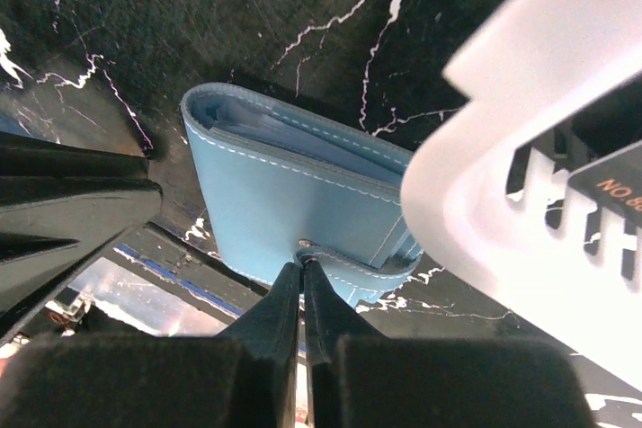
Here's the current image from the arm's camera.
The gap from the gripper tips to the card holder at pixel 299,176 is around 5.1 centimetres.
